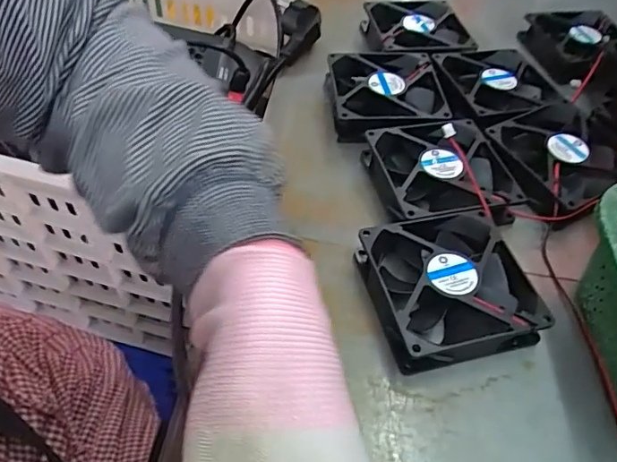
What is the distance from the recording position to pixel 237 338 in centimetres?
16.8

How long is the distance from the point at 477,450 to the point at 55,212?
48.8cm

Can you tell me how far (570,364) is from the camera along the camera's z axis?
310 mm

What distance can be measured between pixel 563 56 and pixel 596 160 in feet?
0.49

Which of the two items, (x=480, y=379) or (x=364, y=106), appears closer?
(x=480, y=379)

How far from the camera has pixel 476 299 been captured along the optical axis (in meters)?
0.31

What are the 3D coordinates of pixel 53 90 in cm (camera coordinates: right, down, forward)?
(-11.9, -6.6, 24.3)

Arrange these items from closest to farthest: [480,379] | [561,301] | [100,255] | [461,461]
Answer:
1. [461,461]
2. [480,379]
3. [561,301]
4. [100,255]

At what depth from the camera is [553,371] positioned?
12.04 inches

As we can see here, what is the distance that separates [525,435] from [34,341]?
13.74 inches

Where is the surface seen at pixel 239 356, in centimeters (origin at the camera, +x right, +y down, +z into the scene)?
(-2.2, 4.0, 16.6)

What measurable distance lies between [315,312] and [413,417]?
0.431 ft

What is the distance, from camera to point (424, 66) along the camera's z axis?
452mm

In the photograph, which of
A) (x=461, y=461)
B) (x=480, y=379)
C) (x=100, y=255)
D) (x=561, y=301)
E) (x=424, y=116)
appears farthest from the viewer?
(x=100, y=255)

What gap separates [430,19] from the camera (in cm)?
51.2

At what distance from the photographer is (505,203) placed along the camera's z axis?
0.36 m

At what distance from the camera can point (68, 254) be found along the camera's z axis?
623 millimetres

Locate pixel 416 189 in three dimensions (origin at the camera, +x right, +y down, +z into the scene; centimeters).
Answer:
(7.9, -3.0, 37.6)

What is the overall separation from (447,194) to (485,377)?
0.13m

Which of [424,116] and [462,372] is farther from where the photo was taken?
[424,116]

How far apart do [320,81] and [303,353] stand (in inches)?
14.35

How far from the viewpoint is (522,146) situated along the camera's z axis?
0.45 m
